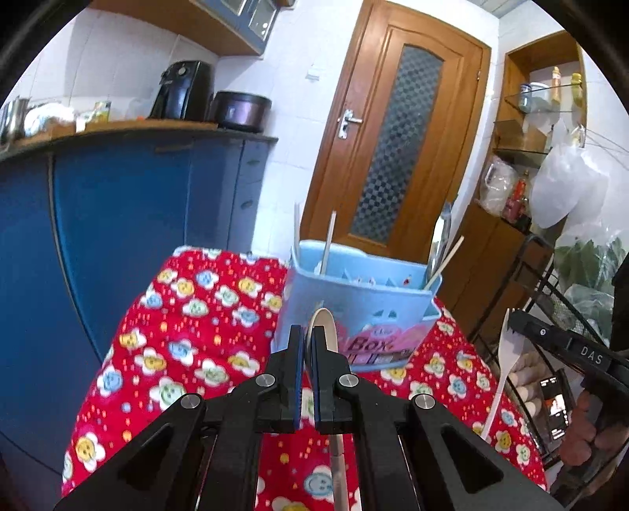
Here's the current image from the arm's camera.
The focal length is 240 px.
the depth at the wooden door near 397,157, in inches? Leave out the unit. 48.2
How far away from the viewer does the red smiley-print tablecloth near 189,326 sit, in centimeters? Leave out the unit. 28.7
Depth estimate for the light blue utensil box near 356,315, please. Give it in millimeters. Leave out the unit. 227
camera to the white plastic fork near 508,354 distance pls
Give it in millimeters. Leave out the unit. 152
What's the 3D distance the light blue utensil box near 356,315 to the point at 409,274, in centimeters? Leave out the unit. 11.4
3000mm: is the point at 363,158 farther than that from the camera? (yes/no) No.
